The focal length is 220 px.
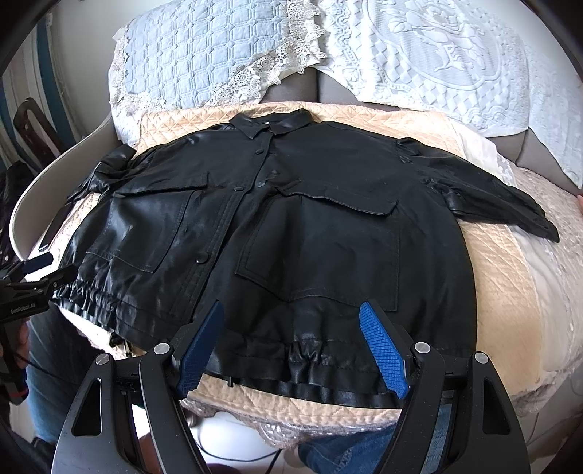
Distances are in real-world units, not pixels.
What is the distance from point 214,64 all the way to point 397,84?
47.1cm

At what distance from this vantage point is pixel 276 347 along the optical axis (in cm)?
17.6

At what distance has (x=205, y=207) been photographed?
0.906ft

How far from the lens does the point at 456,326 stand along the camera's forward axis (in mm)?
140

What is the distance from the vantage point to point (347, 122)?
0.474 m

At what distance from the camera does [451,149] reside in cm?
36.3

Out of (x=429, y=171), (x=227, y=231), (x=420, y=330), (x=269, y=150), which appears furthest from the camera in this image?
(x=269, y=150)

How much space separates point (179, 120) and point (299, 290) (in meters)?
0.584

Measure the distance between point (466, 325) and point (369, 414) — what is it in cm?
11.0

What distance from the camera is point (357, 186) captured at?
0.301 m

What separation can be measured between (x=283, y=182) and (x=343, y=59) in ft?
1.301

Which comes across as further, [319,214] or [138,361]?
[319,214]

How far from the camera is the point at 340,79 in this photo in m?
0.440

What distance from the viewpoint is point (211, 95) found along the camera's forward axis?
0.484 m

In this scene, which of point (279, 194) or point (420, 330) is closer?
point (420, 330)

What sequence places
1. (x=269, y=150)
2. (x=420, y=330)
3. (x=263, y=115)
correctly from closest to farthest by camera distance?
(x=420, y=330), (x=269, y=150), (x=263, y=115)

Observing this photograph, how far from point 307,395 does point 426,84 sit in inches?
25.88

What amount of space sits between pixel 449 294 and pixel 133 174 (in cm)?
56.0

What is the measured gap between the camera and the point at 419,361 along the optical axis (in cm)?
6.3

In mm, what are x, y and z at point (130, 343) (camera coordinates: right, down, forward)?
(-169, 105, 177)

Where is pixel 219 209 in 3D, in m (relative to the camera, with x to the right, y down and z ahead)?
(-0.088, -0.045, 0.271)

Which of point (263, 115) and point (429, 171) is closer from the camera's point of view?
point (429, 171)

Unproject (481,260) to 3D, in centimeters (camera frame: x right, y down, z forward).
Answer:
(24.0, 2.0, 20.4)
